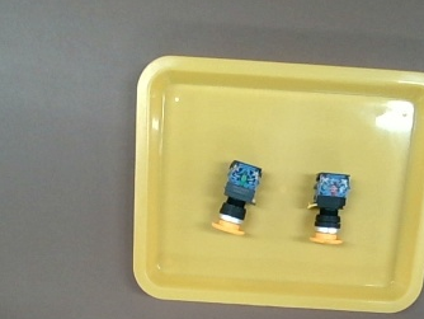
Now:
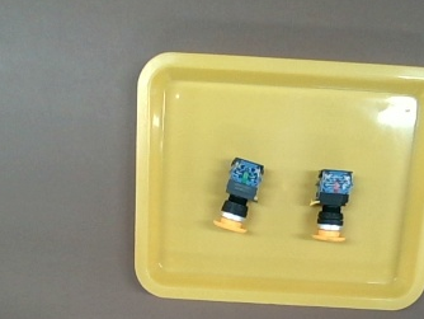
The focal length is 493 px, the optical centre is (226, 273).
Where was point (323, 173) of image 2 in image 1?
[320, 176]
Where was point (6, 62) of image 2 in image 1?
[7, 65]
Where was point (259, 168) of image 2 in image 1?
[257, 171]
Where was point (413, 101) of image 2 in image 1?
[410, 105]
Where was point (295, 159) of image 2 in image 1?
[293, 162]
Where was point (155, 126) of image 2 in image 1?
[154, 129]
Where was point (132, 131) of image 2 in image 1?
[131, 134]
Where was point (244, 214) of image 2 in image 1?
[242, 216]
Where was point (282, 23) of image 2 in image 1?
[281, 28]
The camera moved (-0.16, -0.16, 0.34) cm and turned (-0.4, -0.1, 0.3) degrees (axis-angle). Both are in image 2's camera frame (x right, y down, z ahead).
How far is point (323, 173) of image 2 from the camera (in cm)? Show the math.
Match in image 1: (320, 176)
Lens distortion: small
Without the rotation = (320, 176) rotated by (0.4, 0.1, -0.3) degrees = (321, 172)
Disparity in x = 321 - 323 = -2 px, too small to triangulate
Depth ≈ 53.5 cm
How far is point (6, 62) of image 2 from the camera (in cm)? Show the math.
Match in image 1: (7, 65)
Lens distortion: small
Without the rotation = (7, 65) rotated by (0.4, 0.1, -0.3) degrees = (6, 62)
Disparity in x = 6 - 6 = 0 px, too small to triangulate
Depth ≈ 53.5 cm
